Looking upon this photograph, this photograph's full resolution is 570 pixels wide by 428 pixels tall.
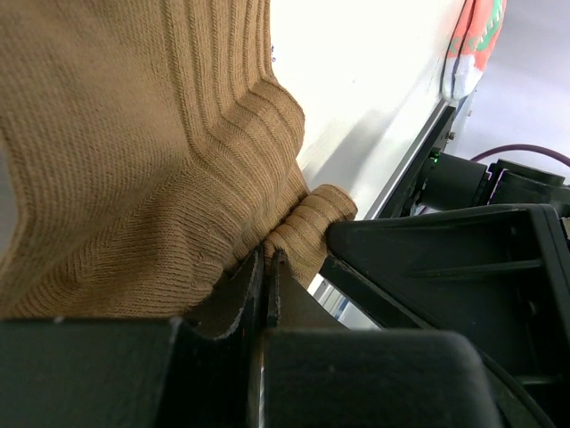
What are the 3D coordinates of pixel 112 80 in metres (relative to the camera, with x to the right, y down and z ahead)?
(-0.035, -0.028, 0.070)

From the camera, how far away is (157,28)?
75mm

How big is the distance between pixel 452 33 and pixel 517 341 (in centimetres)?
30.0

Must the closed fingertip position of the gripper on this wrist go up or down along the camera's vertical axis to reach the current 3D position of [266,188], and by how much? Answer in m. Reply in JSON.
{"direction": "up", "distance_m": 0.027}

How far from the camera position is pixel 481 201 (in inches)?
14.00

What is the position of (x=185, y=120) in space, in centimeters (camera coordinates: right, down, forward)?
(-2.7, -2.6, 9.4)

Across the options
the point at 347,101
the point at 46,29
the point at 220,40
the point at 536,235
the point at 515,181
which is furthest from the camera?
the point at 515,181

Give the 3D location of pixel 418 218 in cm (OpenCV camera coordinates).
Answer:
(5.6, 0.1, 14.5)

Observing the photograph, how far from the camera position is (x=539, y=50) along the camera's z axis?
0.496m

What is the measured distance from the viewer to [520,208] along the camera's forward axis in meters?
0.134

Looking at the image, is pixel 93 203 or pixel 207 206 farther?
pixel 207 206

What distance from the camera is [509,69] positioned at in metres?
0.534

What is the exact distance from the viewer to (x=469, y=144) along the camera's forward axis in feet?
2.180

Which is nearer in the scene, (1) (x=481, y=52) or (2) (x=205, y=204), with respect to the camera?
(2) (x=205, y=204)

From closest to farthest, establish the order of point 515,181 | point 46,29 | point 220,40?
1. point 46,29
2. point 220,40
3. point 515,181

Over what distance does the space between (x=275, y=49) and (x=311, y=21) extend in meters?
0.023

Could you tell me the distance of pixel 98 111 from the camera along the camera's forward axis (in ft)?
0.223

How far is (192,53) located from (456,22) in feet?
1.074

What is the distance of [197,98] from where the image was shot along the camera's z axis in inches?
3.71

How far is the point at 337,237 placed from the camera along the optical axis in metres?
0.148

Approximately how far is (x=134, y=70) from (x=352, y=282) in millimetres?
143

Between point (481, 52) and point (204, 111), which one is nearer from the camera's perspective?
point (204, 111)

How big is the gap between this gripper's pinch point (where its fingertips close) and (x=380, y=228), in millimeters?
49

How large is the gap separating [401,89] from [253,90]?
17.7cm

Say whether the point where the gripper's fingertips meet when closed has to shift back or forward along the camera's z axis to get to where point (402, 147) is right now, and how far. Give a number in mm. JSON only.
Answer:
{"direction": "forward", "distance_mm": 171}

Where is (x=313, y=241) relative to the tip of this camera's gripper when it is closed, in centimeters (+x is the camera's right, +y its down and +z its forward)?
(1.9, -0.7, 0.3)

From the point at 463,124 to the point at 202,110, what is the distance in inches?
25.98
